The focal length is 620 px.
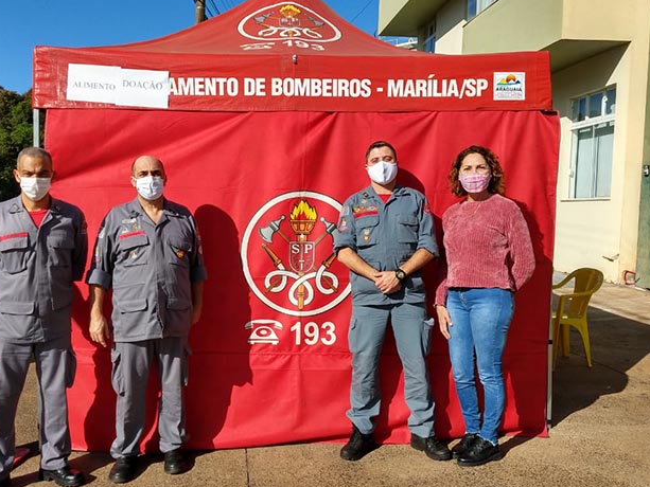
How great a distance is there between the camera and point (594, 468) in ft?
11.9

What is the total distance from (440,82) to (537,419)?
227 cm

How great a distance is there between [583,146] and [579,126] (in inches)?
15.7

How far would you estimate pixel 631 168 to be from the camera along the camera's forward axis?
1054 centimetres

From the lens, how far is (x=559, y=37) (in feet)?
34.9

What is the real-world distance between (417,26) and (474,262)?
64.1 feet

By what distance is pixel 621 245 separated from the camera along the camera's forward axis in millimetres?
10715

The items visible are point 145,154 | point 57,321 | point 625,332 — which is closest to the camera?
point 57,321

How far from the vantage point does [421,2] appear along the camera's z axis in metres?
18.8

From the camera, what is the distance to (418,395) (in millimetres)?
3727

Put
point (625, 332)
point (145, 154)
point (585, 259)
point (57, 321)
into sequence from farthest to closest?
point (585, 259) → point (625, 332) → point (145, 154) → point (57, 321)

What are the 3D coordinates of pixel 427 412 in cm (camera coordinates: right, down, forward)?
(61, 102, 374)

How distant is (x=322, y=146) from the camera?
153 inches

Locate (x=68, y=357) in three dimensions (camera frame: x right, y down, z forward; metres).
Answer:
(-1.40, 0.62, 3.28)

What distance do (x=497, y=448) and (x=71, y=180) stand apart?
304cm

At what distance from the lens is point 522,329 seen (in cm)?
406

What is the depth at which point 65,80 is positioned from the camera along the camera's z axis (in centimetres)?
366

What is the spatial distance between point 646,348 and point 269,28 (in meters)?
5.07

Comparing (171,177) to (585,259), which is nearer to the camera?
(171,177)

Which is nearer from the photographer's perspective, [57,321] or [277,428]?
[57,321]

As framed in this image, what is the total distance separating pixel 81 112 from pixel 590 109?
10.6m

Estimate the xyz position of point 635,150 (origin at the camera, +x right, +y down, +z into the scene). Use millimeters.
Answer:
(5111, -1529, 10511)
